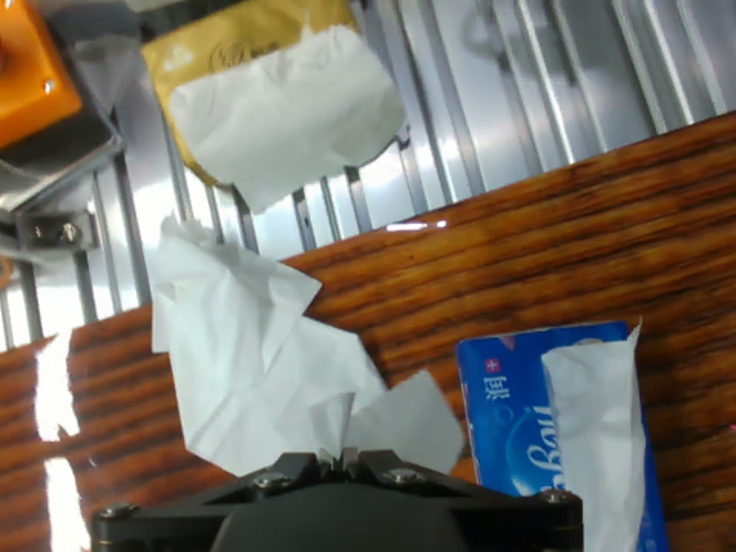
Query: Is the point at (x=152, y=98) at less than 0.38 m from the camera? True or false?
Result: False.
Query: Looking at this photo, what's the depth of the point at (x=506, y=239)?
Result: ~0.453 m.
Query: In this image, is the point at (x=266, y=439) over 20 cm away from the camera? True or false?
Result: True.
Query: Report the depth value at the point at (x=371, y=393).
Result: ~0.433 m.
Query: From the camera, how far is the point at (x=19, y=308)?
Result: ~0.477 m.
